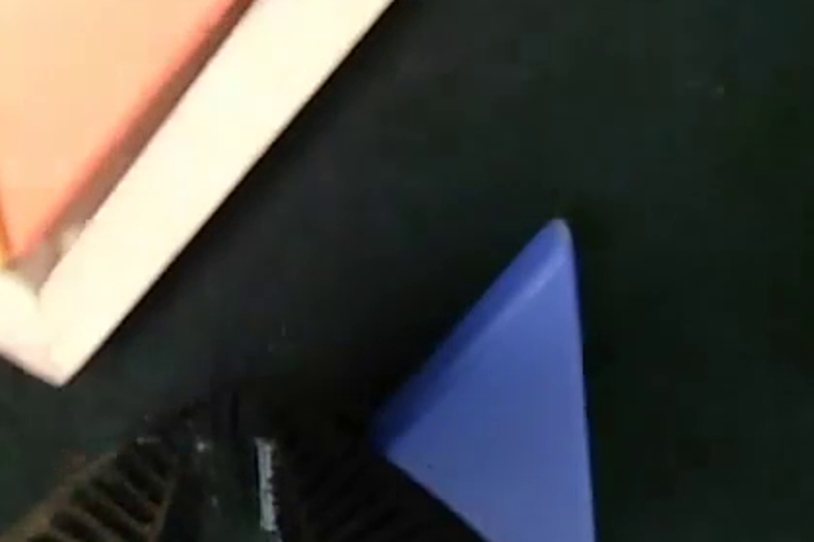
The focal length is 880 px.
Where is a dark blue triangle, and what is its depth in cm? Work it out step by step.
Location: (508, 410)
Edge pixels: (376, 447), (587, 432)
Apparent span = sqrt((587 - 376)^2 + (447 - 432)^2) = 212 px
Physical span: about 2.7 cm
Depth = focal length * physical span / apparent span = 880 * 2.7 / 212 = 11.2 cm
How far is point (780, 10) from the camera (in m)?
0.091
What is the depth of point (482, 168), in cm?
10.1
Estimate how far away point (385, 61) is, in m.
0.095
